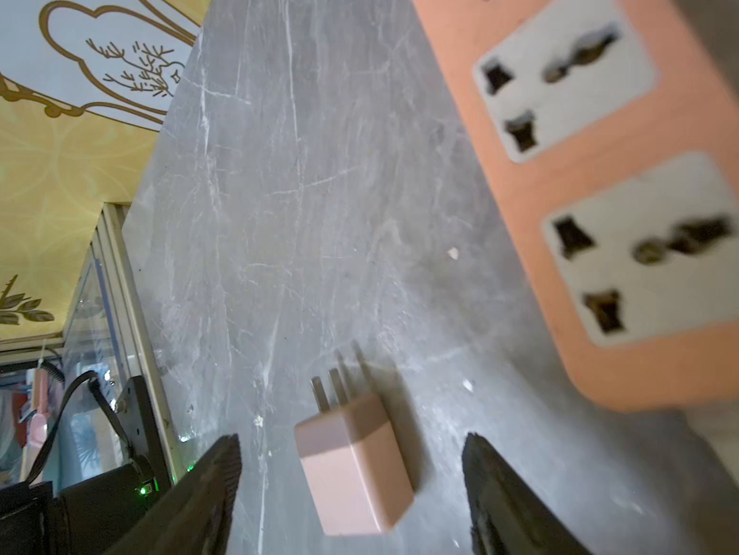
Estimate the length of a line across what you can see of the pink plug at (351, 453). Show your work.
Real span ≈ 4.3 cm
Opposite edges: (303, 469), (395, 439)
Apparent span = √((395 − 303)² + (469 − 439)²) = 97 px
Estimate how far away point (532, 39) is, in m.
0.085
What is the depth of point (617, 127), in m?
0.075
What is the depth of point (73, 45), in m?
0.273
